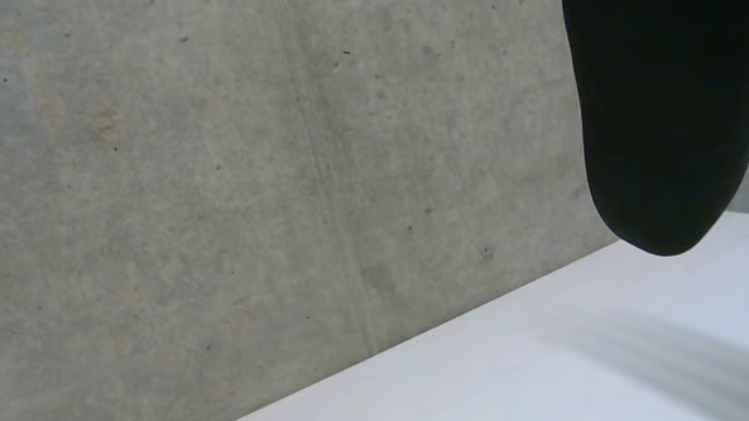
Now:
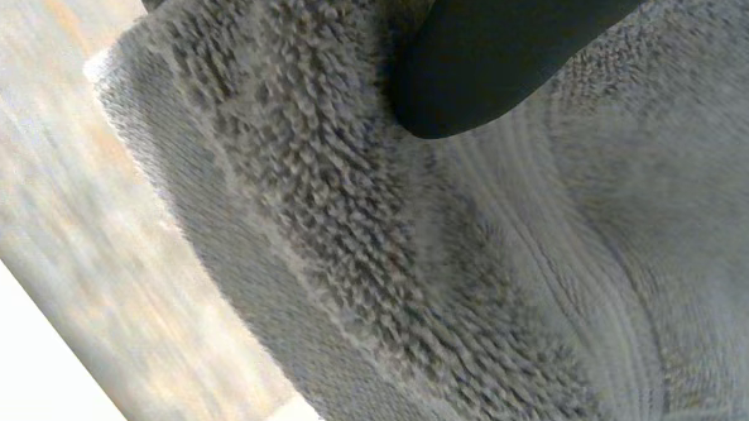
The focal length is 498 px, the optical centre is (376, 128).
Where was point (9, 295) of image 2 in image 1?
out of view
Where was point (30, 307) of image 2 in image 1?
out of view
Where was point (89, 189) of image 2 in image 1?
out of view
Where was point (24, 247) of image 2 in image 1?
out of view
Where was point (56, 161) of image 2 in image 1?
out of view
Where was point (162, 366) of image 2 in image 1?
out of view
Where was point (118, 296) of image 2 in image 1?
out of view
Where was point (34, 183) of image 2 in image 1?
out of view
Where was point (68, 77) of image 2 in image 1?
out of view
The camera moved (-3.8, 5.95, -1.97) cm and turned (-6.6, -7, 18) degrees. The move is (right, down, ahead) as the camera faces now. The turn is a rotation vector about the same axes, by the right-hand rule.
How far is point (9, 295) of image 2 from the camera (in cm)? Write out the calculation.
In image 1: out of view, so can't triangulate
Depth ~ 59.2 cm
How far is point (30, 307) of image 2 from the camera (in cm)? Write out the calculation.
In image 1: out of view, so can't triangulate
Depth ~ 59.8 cm
